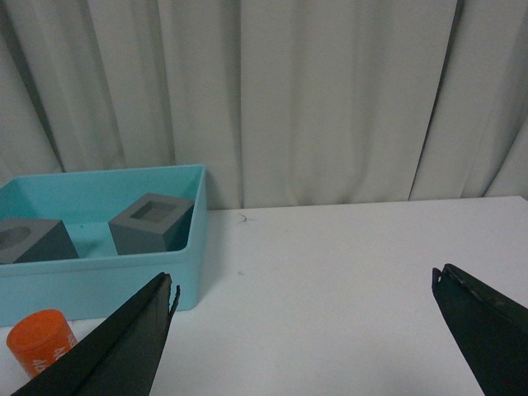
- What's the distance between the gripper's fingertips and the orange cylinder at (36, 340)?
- 30.0 centimeters from the fingertips.
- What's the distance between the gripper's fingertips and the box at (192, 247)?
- 30.4 centimeters from the fingertips.
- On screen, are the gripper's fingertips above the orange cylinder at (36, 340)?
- Yes.
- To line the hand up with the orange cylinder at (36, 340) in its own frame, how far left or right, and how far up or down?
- Shift 21.1 centimeters to the left and 18.2 centimeters down.
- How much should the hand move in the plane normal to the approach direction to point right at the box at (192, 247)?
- The alignment correction needed for the box at (192, 247) in gripper coordinates is 9.4 centimeters to the left and 17.1 centimeters down.
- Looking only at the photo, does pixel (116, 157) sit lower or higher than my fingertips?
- Pixel (116, 157) is higher in the photo.
